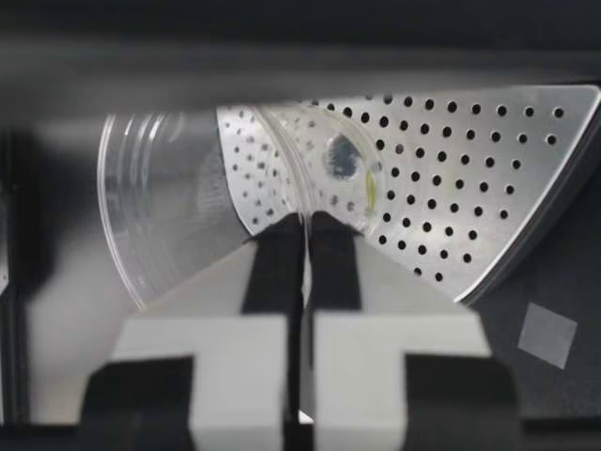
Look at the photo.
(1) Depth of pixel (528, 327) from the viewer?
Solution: approx. 23.1 cm
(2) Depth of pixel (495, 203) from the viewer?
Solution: approx. 20.6 cm
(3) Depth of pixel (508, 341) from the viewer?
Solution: approx. 23.8 cm
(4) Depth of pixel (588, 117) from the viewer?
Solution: approx. 18.2 cm
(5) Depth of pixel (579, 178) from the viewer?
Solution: approx. 19.7 cm
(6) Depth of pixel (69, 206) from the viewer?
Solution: approx. 48.9 cm
